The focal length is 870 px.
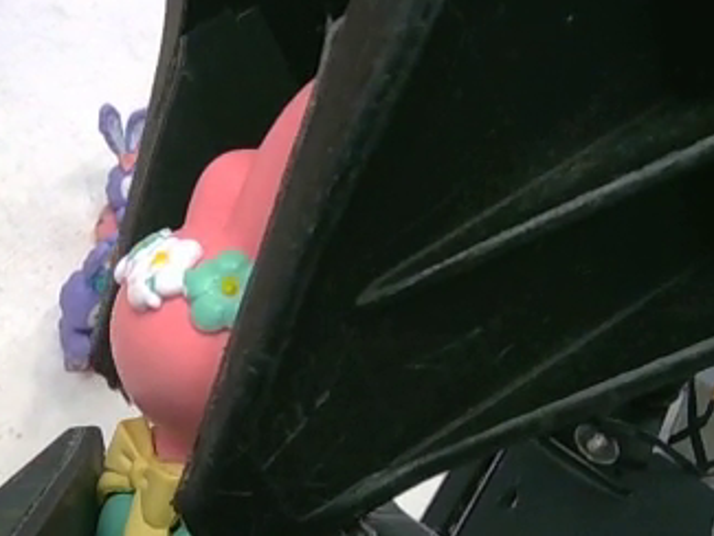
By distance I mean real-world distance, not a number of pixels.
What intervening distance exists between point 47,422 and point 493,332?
39.0cm

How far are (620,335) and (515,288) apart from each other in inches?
0.59

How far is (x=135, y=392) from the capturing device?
0.384 feet

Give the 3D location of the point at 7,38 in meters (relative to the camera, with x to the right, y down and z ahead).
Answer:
(-0.270, -0.178, 0.655)

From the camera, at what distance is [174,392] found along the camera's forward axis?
112 millimetres

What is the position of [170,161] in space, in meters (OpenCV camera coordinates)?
(-0.034, -0.019, 0.155)

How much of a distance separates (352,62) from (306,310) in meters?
0.026

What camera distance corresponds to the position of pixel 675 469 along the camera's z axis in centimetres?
57.9

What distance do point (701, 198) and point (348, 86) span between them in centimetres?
4.5

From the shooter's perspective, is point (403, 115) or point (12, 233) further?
point (12, 233)

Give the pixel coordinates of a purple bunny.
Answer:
(97, 293)

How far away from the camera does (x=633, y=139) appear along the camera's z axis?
0.100 meters

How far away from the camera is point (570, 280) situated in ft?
0.343

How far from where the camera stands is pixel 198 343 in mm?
110

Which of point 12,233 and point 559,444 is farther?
point 559,444

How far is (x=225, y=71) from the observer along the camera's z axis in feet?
0.519

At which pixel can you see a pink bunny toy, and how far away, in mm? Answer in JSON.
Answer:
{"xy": [174, 396], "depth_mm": 112}

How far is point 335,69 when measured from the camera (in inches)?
3.76

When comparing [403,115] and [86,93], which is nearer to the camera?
[403,115]
